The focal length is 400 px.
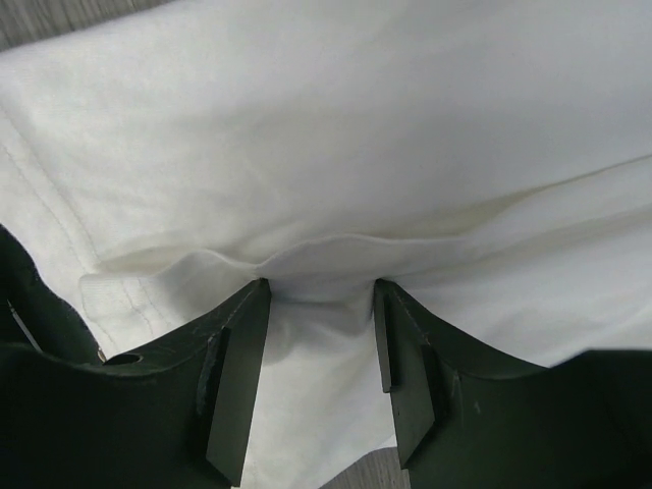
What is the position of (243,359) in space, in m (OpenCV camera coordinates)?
(-0.024, 0.033, 0.113)

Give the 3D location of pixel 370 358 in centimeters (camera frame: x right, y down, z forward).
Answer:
(1.9, 4.9, 17.3)

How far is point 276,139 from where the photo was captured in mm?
129

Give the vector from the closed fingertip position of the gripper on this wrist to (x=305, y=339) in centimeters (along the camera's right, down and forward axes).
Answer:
(-0.7, 2.2, 1.7)

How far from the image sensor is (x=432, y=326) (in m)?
0.098

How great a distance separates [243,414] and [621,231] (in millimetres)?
148

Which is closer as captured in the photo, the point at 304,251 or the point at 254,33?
the point at 254,33

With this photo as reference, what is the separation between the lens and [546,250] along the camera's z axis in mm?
151

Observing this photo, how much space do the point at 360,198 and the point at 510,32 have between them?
0.220 ft

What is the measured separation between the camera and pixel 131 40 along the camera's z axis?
113 mm

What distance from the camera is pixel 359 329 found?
0.165 m

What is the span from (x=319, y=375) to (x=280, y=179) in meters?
0.091

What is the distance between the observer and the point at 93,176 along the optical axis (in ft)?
0.433

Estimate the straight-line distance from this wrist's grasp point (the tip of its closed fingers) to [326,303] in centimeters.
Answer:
1.1

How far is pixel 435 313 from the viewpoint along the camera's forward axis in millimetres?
161

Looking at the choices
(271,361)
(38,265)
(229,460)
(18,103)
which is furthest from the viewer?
(271,361)

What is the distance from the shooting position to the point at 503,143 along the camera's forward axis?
0.132 metres

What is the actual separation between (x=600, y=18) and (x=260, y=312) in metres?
0.138

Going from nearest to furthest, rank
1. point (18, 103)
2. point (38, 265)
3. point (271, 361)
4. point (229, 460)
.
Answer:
point (229, 460) → point (18, 103) → point (38, 265) → point (271, 361)

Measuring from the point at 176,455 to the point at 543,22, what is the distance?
14.3 centimetres

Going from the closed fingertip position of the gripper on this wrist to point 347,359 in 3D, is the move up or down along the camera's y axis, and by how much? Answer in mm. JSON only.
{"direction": "down", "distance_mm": 32}

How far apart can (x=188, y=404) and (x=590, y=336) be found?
17.2 centimetres

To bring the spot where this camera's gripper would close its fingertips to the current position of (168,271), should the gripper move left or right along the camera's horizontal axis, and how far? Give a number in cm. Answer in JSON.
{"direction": "left", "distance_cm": 5.6}

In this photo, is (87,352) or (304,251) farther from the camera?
(87,352)

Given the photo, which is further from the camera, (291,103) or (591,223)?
(591,223)

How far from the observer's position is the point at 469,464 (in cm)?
6.3

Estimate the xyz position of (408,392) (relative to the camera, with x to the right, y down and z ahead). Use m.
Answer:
(0.020, 0.036, 0.098)
